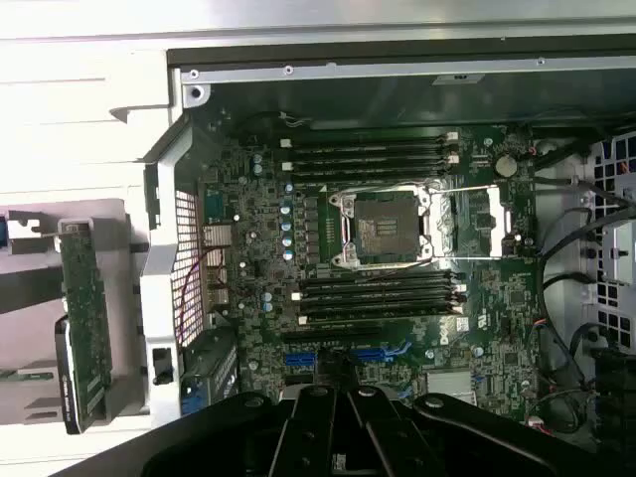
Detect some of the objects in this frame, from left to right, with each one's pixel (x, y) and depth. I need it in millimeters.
black cable: [243, 124]; 314 mm
green motherboard: [410, 252]; 359 mm
black cable: [565, 395]; 363 mm
black cable: [576, 338]; 354 mm
black cable: [579, 277]; 379 mm
black cable: [581, 185]; 376 mm
black cable: [581, 145]; 371 mm

